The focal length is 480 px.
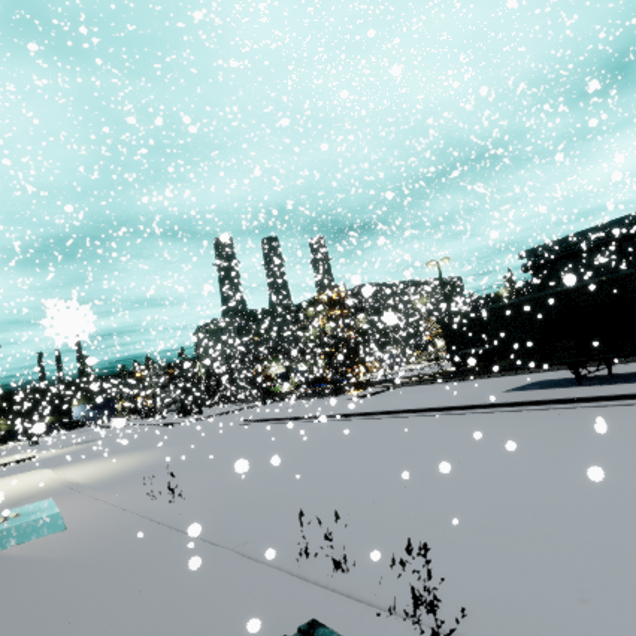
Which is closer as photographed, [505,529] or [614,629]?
[614,629]

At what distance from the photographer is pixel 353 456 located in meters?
14.4

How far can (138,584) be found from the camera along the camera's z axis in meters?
7.20

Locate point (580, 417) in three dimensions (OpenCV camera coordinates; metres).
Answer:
(7.38, 2.80, 12.60)

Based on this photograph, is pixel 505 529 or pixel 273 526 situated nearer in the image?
pixel 505 529

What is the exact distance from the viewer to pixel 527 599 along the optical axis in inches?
188

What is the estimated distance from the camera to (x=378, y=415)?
72.3 feet

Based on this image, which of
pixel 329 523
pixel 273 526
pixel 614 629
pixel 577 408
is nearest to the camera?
pixel 614 629

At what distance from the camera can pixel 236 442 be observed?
24.1 m

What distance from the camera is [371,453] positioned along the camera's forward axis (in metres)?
14.2

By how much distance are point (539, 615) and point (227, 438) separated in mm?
23938

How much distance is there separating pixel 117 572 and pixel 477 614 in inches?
236

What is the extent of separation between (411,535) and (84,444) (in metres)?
49.5

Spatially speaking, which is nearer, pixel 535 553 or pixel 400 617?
pixel 400 617

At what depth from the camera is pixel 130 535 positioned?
33.0ft

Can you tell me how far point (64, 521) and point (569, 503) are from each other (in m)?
11.8

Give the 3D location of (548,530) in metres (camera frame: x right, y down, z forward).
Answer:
(3.15, 2.89, 6.18)

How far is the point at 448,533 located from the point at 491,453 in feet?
15.1

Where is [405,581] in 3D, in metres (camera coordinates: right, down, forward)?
(1.11, 3.23, 5.83)

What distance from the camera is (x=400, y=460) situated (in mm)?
12322

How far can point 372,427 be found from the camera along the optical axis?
19.2m

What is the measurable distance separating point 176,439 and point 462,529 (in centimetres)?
2874

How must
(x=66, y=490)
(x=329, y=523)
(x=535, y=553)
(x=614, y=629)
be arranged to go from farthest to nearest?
(x=66, y=490) > (x=329, y=523) > (x=535, y=553) > (x=614, y=629)
